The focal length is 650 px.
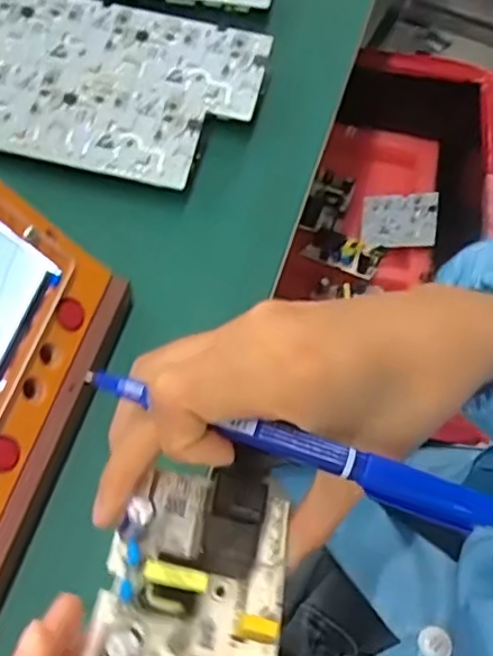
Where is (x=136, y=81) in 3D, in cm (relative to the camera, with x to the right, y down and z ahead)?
(-7.2, -16.0, 43.8)

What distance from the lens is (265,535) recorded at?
23.6 centimetres

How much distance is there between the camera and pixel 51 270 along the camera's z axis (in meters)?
0.33

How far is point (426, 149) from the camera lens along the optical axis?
0.80 m

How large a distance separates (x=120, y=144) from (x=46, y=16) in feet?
0.38

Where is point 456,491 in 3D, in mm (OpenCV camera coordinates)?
(67, 52, 206)

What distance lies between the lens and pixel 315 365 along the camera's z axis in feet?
0.66

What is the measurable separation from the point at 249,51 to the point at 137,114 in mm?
90

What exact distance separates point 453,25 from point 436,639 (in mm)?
1378

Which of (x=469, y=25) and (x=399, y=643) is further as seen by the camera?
(x=469, y=25)

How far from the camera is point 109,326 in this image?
0.35 metres

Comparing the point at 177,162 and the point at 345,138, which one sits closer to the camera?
the point at 177,162

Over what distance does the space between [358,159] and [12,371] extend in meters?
0.61

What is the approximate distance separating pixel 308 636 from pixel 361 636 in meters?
0.04

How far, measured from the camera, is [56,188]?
411 millimetres

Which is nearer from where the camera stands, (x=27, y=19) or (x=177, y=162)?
(x=177, y=162)

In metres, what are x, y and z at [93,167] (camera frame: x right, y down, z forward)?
(-0.094, -0.098, 0.407)

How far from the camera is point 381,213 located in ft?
2.44

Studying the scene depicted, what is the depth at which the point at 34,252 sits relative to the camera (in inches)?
12.79

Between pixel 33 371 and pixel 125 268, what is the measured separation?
107mm

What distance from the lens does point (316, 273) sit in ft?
2.31

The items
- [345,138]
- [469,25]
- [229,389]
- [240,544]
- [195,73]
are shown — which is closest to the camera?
[229,389]

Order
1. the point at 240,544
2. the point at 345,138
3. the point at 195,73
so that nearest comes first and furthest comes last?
the point at 240,544 → the point at 195,73 → the point at 345,138
